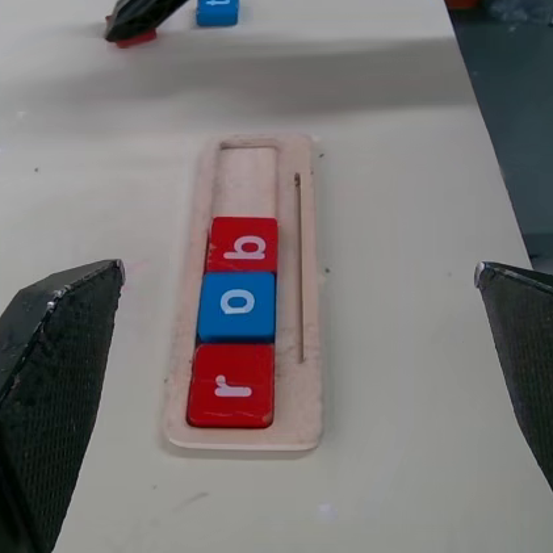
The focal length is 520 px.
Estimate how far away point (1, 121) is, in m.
0.299
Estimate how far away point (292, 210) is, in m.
0.248
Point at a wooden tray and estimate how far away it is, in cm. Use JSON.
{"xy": [248, 175], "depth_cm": 26.5}
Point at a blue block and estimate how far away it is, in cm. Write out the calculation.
Position in the image: (237, 310)
Edges: (200, 307), (275, 307)
Apparent size = 275 - 200 = 75 px
Real size ~ 3.1 cm
Depth = focal length * real size / apparent size = 520 * 3.1 / 75 = 21.5 cm
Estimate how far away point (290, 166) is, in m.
0.267
